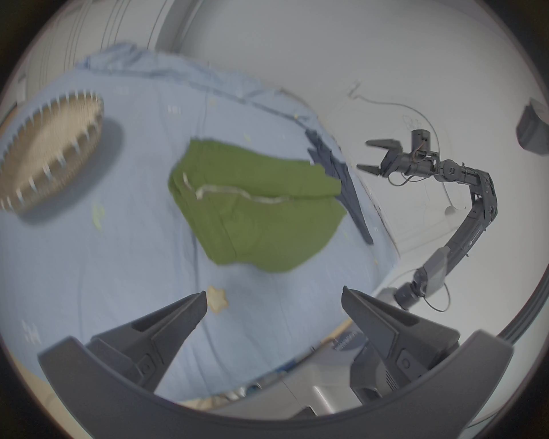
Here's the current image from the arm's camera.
Q1. Report the depth value at the spot at (275, 268). (Unit: inches)
A1. 10.1 inches

Q2. Report the depth value at the spot at (364, 125). (Unit: inches)
A2. 36.6 inches

Q3. Report the depth value at the spot at (328, 199). (Unit: inches)
A3. 19.6 inches

Q4. Report the depth value at the spot at (218, 239). (Unit: inches)
A4. 6.9 inches

Q5. Report the depth value at the spot at (381, 118). (Unit: inches)
A5. 31.8 inches

Q6. Report the depth value at the spot at (244, 180). (Unit: inches)
A6. 10.6 inches

Q7. Length of the straight line joining the spot at (218, 239) and the spot at (364, 125), in inches?
A7. 52.3 inches

